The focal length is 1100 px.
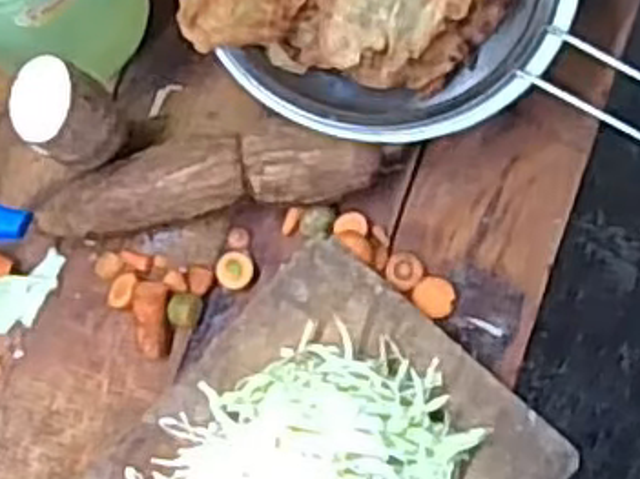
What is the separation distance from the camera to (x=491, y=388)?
1.806 ft

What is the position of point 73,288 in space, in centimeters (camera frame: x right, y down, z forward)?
(-13.4, 2.7, 60.1)

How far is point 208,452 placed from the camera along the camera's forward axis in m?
0.547

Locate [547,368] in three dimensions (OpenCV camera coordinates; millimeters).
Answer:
(273, 156, 1313)

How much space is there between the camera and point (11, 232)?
1.608ft

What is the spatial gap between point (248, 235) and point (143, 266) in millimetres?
60

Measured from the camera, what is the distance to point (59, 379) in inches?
23.32

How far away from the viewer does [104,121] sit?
1.750ft

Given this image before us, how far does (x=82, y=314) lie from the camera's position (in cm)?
59.8

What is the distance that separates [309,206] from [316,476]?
0.462 feet

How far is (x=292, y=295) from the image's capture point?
1.885ft

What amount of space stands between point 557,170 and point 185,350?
221 millimetres

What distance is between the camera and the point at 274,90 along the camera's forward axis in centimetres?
55.3

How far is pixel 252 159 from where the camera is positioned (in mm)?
566

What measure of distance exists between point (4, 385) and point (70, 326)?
0.156ft

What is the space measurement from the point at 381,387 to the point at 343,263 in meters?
0.074

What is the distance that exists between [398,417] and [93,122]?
20.3 centimetres

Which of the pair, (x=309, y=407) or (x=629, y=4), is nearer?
(x=309, y=407)

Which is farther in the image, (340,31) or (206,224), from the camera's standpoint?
(206,224)

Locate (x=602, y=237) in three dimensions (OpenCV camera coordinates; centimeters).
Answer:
(34.5, -0.1, 134.9)
